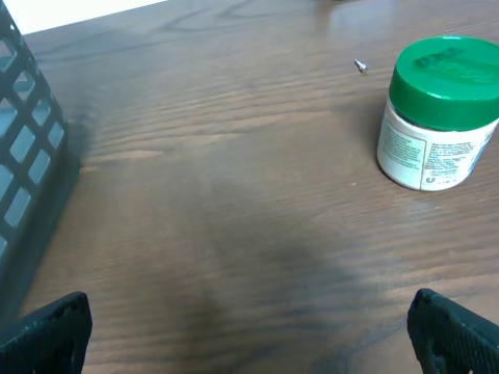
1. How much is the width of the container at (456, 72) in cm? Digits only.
6.7
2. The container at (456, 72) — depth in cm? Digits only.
19.3
